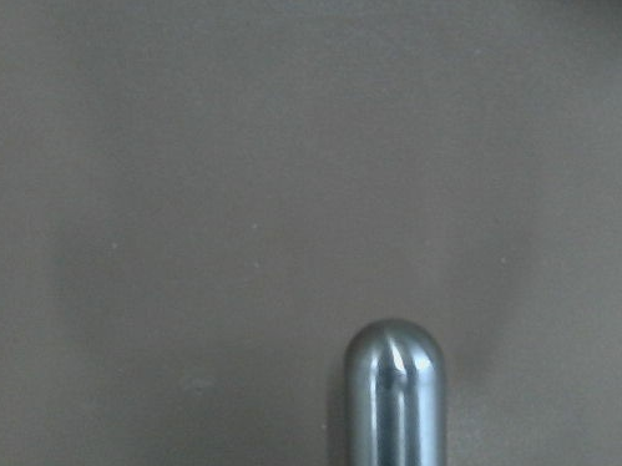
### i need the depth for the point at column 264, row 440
17.5 cm

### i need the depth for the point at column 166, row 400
17.5 cm

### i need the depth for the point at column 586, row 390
17.0 cm

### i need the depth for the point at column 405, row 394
14.5 cm

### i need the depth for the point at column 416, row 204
16.4 cm

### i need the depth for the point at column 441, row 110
16.0 cm

